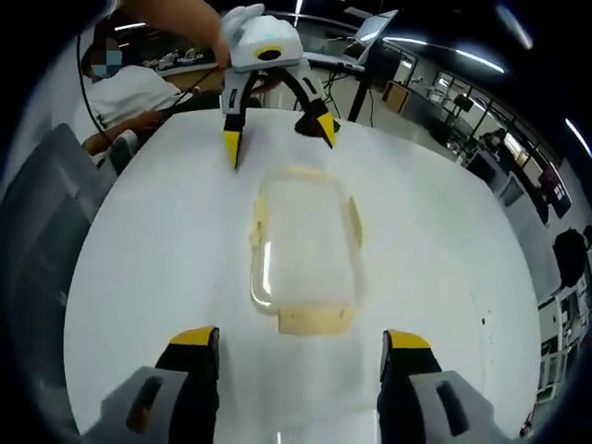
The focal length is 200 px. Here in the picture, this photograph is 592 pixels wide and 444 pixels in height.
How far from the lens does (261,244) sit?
0.637 feet

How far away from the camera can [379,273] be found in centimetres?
19.9

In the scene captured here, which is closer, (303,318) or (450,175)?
(303,318)

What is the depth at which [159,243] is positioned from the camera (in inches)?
6.76

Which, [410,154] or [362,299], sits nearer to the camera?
[362,299]

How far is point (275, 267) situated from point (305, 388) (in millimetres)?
116

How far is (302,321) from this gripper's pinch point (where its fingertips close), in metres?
0.036

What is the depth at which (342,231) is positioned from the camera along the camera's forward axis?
0.725 feet

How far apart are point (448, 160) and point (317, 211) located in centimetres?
60.7

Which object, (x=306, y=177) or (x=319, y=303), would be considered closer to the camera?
(x=319, y=303)

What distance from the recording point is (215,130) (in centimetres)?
30.7

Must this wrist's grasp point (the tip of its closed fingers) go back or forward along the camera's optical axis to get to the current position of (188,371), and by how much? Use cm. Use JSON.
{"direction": "back", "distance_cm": 6.9}

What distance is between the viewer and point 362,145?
358 mm

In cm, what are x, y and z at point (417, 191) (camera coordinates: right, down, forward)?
(22.5, -8.5, 30.9)

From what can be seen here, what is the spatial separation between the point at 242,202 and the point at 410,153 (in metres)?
0.436

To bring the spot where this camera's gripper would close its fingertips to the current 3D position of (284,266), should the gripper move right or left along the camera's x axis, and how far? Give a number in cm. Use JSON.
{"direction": "left", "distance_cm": 2.4}

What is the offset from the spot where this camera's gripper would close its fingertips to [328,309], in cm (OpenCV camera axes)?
(1.7, 1.2, 4.1)

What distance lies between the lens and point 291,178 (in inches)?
10.12

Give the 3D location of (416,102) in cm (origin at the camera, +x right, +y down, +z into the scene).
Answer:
(249.9, -281.9, 278.9)

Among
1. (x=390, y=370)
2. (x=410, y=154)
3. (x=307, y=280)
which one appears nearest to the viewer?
(x=390, y=370)

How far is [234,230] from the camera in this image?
0.198m

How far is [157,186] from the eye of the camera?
0.214 m

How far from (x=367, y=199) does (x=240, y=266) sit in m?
0.194

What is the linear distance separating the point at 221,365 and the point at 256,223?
0.146 metres

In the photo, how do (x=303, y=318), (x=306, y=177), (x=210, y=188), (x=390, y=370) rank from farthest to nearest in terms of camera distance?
(x=306, y=177) > (x=210, y=188) > (x=303, y=318) > (x=390, y=370)

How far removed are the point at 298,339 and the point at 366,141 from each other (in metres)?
0.402

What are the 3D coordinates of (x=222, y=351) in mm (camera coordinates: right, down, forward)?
(-62, 95, 132)
